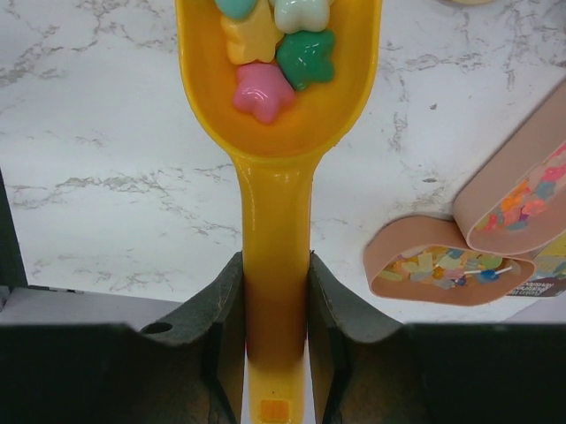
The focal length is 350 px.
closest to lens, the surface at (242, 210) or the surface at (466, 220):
The surface at (242, 210).
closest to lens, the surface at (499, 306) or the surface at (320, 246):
The surface at (320, 246).
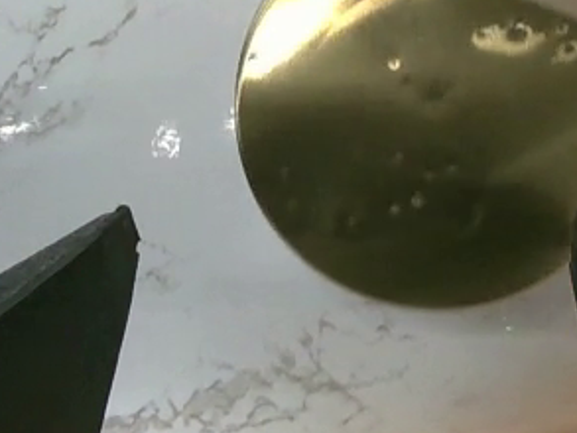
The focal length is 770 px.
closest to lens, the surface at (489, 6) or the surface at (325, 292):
The surface at (489, 6).
